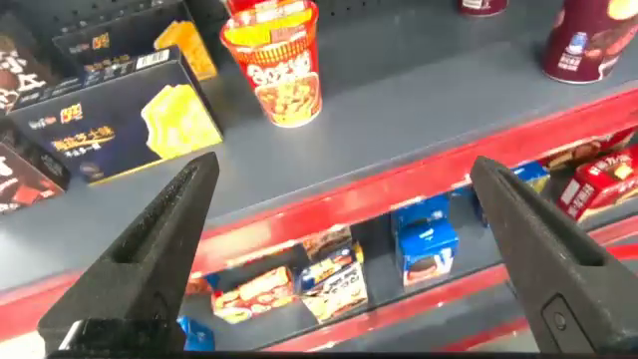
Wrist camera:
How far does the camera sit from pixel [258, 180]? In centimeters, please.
32.4 cm
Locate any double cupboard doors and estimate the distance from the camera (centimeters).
I can't find the double cupboard doors in this picture.
